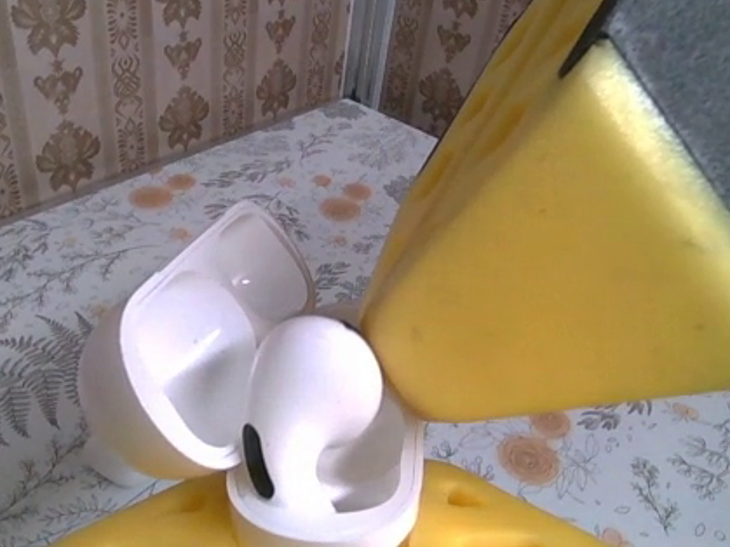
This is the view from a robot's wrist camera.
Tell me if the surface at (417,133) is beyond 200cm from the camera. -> no
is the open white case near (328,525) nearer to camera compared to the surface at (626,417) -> yes
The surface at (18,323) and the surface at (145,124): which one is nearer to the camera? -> the surface at (18,323)
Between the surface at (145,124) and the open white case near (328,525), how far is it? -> around 68cm
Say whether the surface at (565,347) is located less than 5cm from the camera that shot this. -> no
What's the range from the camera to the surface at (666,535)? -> around 42cm
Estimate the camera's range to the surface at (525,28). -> around 10cm
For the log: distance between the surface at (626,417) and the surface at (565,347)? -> around 47cm
